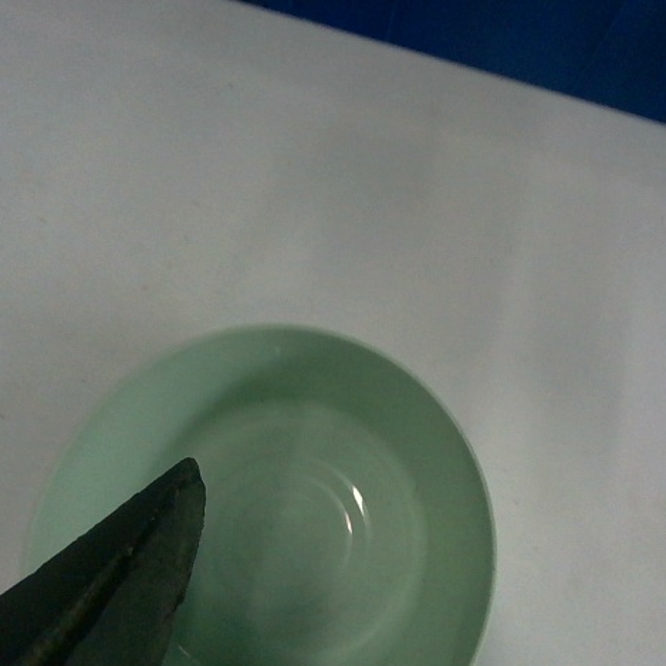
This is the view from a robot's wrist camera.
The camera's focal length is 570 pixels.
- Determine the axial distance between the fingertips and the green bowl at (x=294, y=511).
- 6.0 centimetres.
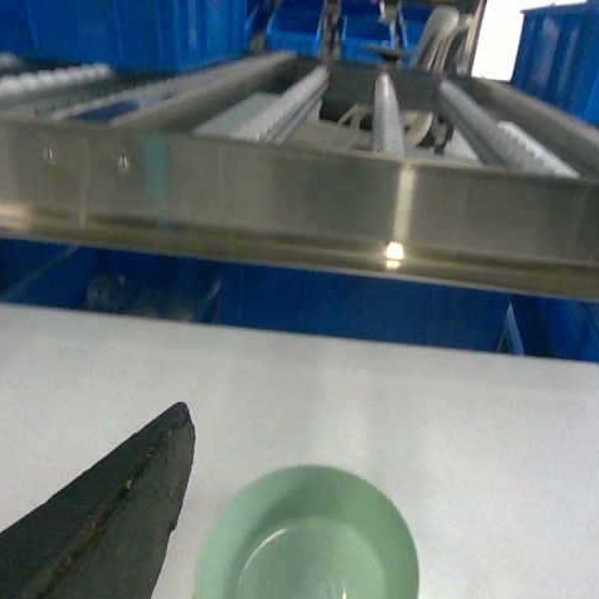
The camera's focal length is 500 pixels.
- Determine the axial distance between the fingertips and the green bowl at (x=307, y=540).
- 12.7 centimetres.
